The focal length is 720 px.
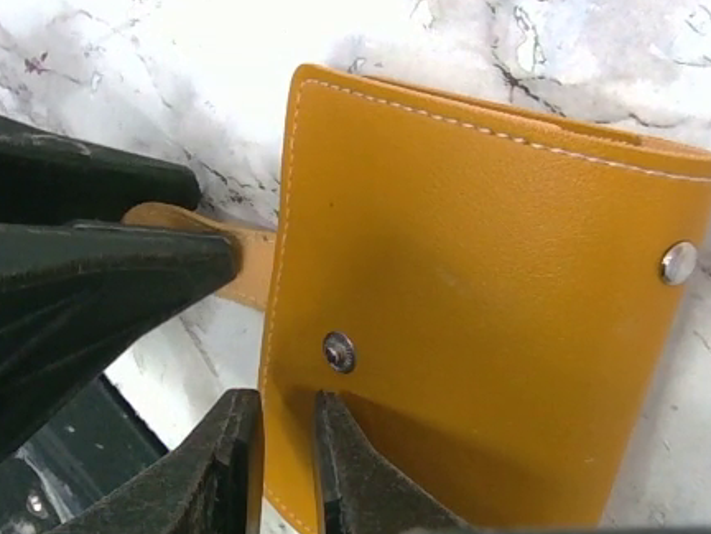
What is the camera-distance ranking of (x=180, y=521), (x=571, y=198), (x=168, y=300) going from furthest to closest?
(x=168, y=300)
(x=571, y=198)
(x=180, y=521)

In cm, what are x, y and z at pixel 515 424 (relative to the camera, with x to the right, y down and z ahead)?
(2.9, 2.9, 13.0)

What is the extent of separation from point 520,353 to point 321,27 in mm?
80

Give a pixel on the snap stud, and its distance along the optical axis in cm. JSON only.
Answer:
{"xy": [339, 351], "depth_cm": 15.0}

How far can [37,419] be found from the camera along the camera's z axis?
0.153 m

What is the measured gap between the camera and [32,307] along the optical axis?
0.137 metres

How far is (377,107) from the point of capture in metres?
0.135

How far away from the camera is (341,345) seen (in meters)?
0.149

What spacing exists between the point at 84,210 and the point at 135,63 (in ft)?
0.170

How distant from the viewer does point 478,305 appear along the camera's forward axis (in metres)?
0.129

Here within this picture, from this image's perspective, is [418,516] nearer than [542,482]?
Yes

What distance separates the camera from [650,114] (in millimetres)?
119

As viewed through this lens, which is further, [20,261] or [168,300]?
[168,300]

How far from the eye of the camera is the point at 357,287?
14.4 cm

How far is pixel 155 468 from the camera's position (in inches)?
3.80

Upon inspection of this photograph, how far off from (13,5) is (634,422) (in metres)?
0.217

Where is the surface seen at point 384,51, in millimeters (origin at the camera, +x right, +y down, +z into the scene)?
(5, -43, 146)

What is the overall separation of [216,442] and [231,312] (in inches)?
3.25
